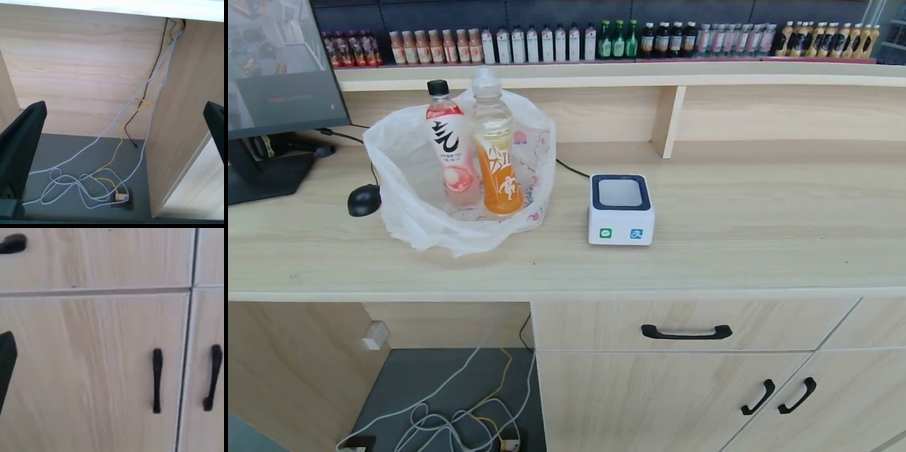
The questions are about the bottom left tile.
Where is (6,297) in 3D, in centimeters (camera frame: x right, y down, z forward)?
(-12.0, -4.8, 43.3)

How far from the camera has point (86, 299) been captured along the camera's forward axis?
0.43 meters

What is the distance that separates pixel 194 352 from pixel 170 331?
5.9 cm

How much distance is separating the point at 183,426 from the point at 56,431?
0.779ft

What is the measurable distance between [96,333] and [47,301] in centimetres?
7.7

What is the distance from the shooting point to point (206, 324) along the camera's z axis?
0.46 meters

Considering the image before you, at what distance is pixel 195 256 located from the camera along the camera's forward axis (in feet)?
1.26

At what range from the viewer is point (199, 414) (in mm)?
639

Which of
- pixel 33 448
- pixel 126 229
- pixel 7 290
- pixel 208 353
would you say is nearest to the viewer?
pixel 126 229

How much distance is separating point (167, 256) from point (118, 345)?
0.506 ft

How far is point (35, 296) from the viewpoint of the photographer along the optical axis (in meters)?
0.43

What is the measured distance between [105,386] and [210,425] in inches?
9.17

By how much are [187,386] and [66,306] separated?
243 mm

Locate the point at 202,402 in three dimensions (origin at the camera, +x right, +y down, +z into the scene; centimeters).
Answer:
(15.1, 10.5, 60.7)

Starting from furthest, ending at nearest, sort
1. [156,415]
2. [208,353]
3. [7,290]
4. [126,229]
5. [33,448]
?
[33,448]
[156,415]
[208,353]
[7,290]
[126,229]

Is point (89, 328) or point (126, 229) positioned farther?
point (89, 328)

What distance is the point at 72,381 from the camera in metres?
0.56

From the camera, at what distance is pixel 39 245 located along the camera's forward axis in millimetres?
376

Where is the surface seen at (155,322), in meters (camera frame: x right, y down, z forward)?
(0.055, -0.022, 0.461)

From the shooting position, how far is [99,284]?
0.41m

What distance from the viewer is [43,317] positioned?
45.7 centimetres

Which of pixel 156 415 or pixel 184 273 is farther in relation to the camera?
pixel 156 415

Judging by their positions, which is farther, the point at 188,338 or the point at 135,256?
the point at 188,338
